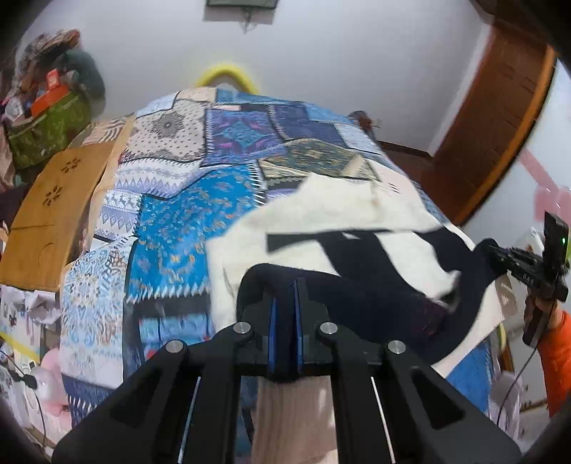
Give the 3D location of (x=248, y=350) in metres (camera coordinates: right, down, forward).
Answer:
(-0.013, 0.043, 0.069)

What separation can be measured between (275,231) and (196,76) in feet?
4.41

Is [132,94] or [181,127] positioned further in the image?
[132,94]

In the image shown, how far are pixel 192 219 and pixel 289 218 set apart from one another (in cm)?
14.2

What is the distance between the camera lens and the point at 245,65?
1.07 meters

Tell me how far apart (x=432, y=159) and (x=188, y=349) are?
2.61 metres

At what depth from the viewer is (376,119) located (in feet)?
5.24

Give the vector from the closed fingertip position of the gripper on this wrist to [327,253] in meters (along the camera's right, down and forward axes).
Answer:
(0.048, -0.007, 0.121)

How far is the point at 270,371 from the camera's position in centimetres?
6.4

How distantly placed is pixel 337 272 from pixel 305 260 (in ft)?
0.13

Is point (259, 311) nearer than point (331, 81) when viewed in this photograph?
Yes

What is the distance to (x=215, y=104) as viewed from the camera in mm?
575

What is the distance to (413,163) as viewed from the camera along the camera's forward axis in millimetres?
1861

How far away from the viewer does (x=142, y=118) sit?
47.9cm

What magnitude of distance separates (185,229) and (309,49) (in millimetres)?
1427

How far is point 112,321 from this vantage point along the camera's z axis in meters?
0.20

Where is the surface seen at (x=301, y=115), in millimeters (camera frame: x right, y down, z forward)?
(50, -376, 645)

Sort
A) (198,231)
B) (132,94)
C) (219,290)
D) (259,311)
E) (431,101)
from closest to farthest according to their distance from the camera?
(259,311) → (219,290) → (198,231) → (132,94) → (431,101)

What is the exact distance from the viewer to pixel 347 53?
1097mm

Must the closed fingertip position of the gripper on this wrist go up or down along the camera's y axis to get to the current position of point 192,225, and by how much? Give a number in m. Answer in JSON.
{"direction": "up", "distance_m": 0.042}

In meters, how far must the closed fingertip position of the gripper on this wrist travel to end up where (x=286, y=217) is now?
0.17

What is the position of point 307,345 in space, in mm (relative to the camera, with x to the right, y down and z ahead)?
(7, 41, 70)

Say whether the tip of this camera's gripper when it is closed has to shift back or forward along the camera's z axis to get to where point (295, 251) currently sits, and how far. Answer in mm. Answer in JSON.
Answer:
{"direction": "forward", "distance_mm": 117}

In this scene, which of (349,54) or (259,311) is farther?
(349,54)

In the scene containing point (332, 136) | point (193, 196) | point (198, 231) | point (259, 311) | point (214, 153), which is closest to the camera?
point (259, 311)

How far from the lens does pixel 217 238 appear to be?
26.4 cm

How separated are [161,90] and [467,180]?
2591 mm
